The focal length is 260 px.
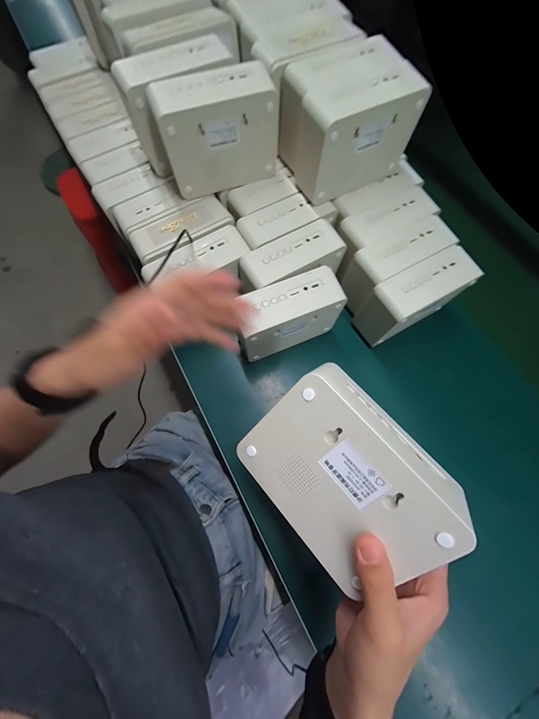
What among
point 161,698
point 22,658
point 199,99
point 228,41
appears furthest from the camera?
point 228,41

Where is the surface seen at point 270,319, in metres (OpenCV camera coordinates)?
(0.001, -0.047, 0.310)

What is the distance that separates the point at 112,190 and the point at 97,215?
2.269 ft

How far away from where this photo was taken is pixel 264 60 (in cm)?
29.9

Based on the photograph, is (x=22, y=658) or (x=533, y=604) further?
(x=533, y=604)

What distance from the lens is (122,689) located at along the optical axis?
158 mm

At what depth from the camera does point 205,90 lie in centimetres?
27.8

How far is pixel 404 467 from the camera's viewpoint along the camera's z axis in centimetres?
16.3

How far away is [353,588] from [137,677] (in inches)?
5.87

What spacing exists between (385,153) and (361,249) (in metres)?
0.13

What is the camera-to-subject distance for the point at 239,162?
1.123 feet

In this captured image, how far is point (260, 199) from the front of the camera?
37.3 centimetres

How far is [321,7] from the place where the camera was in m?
0.33

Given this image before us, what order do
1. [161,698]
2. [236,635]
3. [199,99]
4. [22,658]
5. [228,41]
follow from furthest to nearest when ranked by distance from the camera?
[236,635] → [228,41] → [199,99] → [161,698] → [22,658]

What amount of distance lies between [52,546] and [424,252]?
1.513ft

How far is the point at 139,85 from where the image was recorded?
286 millimetres

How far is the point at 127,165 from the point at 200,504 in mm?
499

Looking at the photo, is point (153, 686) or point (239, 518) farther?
point (239, 518)

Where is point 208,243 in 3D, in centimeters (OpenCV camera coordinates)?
(-8.0, -15.3, 34.6)

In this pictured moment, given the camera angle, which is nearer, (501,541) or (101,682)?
(101,682)

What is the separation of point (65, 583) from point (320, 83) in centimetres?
48.7

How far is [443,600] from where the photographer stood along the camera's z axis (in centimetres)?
18.1

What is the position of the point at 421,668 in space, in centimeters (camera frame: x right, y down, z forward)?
(16.6, 33.7, 28.7)
